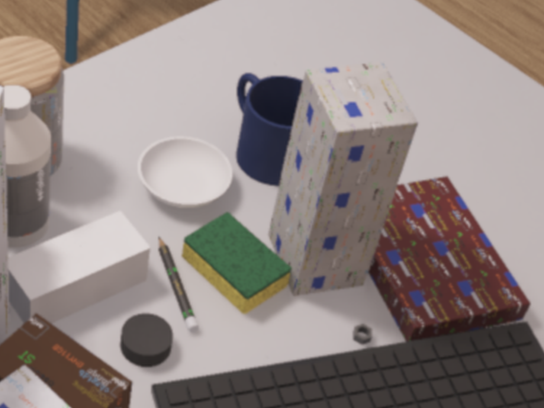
what depth is the block near <77, 269> at
A. 98.1cm
B. 59.5cm
A.
what depth is the spot at pixel <543, 378> at
A. 102.0cm
B. 174.6cm
A.
what depth is the spot at pixel <38, 224> at
A. 285.6cm
B. 172.4cm
C. 104.1cm
D. 62.8cm
C.
what depth is the cap near <145, 340> at
A. 53.7cm
B. 97.5cm
B.
what depth is the spot at pixel <189, 128> at
A. 119.6cm
B. 1139.5cm
C. 537.5cm
D. 253.6cm
A.
what depth is the spot at pixel <16, 231> at
A. 103.1cm
B. 157.9cm
C. 241.9cm
D. 67.3cm
A.
What distance is the spot at pixel <108, 234> from the camera at?
A. 101.4cm
B. 172.1cm
A.
